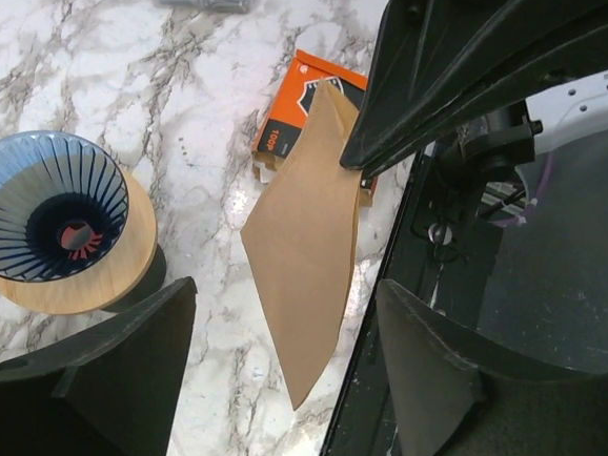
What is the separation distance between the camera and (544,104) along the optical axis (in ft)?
1.262

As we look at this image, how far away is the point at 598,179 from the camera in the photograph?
569mm

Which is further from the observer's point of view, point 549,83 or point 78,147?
point 78,147

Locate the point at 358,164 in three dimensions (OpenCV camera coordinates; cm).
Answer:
(2.2, -2.6, 16.8)

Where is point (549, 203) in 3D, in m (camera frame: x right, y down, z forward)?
(0.328, -0.033, 0.547)

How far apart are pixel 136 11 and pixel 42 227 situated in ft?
1.206

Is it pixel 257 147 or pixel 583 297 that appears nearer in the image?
pixel 257 147

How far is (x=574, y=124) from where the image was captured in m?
0.373

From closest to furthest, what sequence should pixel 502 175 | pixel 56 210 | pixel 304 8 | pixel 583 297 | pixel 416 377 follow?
pixel 416 377
pixel 56 210
pixel 502 175
pixel 583 297
pixel 304 8

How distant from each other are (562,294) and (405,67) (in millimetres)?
462

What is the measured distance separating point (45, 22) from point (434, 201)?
0.526 metres

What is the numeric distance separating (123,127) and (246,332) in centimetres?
27.7

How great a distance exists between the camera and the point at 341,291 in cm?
16.6

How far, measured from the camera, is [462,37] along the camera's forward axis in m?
0.157

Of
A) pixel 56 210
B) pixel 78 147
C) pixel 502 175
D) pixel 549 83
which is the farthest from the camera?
pixel 502 175

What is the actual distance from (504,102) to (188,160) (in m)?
0.391

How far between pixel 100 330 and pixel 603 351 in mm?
589

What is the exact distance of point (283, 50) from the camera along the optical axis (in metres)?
0.549

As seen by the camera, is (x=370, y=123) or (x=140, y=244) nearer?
(x=370, y=123)

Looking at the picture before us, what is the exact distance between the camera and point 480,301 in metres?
0.490

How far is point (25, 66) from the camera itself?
483 millimetres

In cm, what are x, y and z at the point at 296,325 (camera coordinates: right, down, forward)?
(-0.4, 4.4, 18.6)

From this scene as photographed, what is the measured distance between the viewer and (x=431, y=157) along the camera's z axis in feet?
1.750
